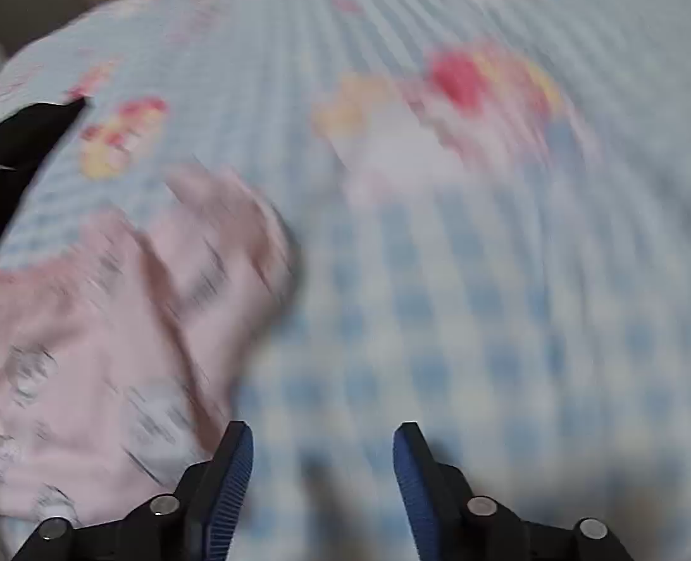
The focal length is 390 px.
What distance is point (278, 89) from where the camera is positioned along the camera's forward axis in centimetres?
30.8

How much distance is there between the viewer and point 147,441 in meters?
0.149

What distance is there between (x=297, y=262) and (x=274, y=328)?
0.123 ft

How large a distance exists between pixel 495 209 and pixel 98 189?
1.009ft

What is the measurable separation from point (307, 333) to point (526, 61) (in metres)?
0.301

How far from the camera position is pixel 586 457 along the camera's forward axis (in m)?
0.116

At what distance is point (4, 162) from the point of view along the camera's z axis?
312 millimetres

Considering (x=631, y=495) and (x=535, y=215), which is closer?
(x=631, y=495)

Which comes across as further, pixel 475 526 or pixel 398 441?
pixel 398 441

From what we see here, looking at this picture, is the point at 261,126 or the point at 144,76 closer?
the point at 261,126

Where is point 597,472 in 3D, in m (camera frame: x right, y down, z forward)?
(0.099, 0.068, 0.112)

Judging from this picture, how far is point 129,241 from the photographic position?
0.216 m

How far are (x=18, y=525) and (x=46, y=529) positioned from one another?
0.617 ft

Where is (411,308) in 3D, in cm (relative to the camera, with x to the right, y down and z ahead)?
(2.9, 1.2, 17.1)

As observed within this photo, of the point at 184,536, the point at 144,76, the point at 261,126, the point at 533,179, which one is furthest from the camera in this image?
the point at 144,76

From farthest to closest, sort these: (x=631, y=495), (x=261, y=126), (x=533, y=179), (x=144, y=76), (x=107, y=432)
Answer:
1. (x=144, y=76)
2. (x=261, y=126)
3. (x=533, y=179)
4. (x=107, y=432)
5. (x=631, y=495)

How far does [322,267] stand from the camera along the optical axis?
0.192m

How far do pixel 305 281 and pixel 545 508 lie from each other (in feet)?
0.486

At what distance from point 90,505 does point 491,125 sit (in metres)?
0.325

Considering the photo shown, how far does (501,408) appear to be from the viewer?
13.9 centimetres

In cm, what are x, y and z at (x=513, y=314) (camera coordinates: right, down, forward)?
(7.4, 1.3, 15.8)

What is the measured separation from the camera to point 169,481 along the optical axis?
14.0cm

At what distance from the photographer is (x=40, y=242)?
266mm
